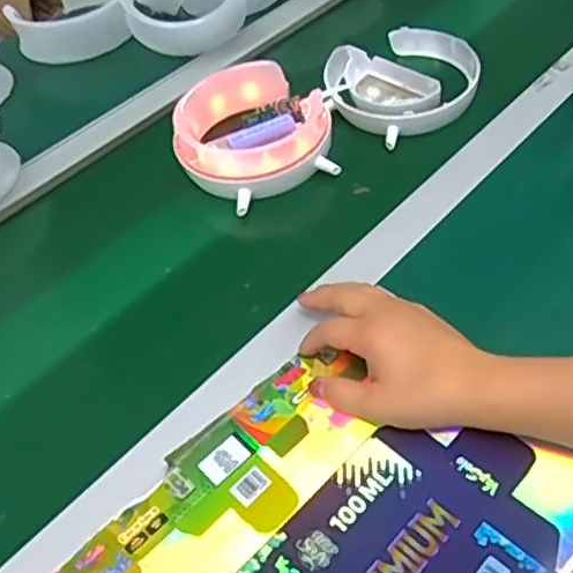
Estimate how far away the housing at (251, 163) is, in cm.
69.5
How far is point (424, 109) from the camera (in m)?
0.73
